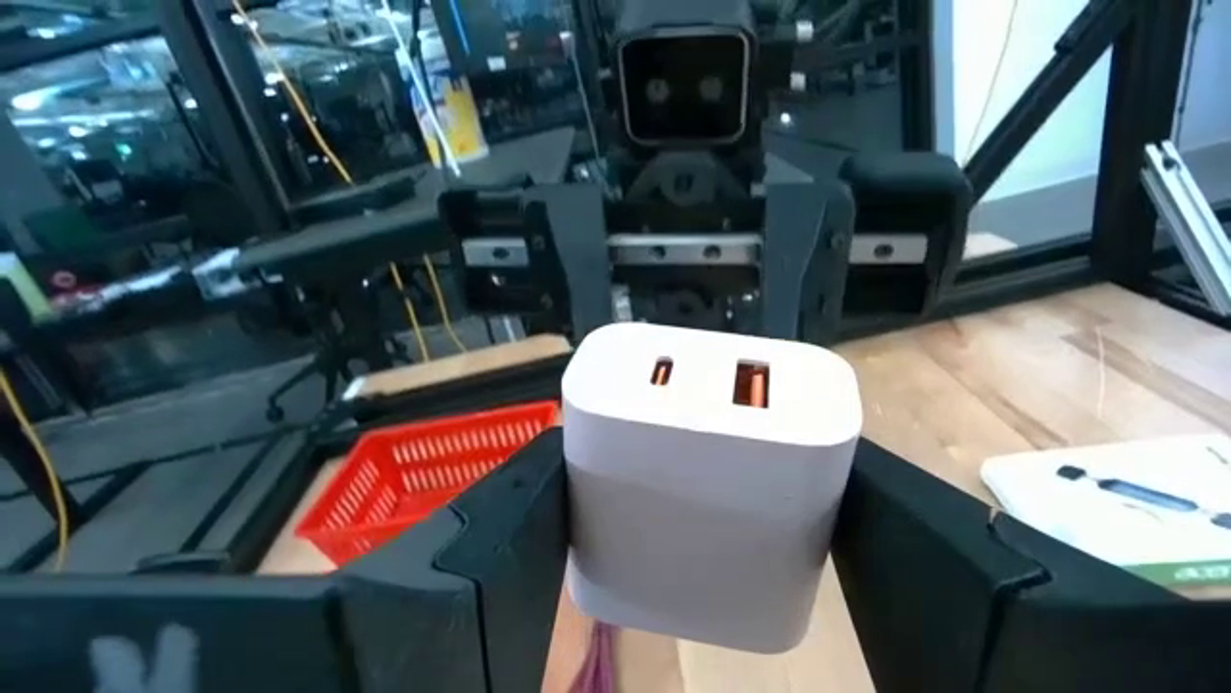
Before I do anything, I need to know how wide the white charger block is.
3.8 centimeters
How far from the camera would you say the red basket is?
47.1 centimeters
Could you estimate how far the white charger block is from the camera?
8.6 centimeters
